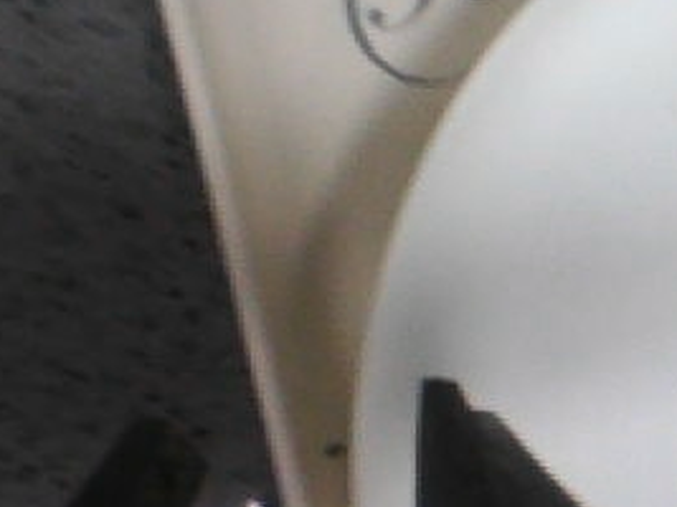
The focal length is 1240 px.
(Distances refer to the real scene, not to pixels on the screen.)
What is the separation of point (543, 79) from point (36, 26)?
0.075 metres

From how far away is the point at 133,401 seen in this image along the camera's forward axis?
0.183 meters

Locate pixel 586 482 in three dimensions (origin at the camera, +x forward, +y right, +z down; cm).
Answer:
(19.6, 3.9, 3.6)

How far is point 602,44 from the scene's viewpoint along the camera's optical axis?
0.618ft

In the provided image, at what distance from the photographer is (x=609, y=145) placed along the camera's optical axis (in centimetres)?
19.3

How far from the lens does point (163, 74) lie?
182mm

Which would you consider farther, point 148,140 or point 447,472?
point 148,140

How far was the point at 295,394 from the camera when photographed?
184mm

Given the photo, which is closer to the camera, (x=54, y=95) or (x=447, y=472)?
(x=447, y=472)

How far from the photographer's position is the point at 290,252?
185mm

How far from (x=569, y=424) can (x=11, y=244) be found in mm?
89

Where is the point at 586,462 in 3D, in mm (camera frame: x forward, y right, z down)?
(196, 39, 32)

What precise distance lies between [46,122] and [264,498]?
0.064m

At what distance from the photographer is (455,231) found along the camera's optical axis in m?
0.185

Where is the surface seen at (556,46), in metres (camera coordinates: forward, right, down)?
(0.185, 0.032, -0.031)

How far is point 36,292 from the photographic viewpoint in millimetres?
179

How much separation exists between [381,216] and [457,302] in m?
0.017

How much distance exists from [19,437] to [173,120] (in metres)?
0.051

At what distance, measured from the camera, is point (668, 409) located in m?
0.198

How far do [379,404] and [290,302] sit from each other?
2.0 centimetres

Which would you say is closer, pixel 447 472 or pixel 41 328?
pixel 447 472
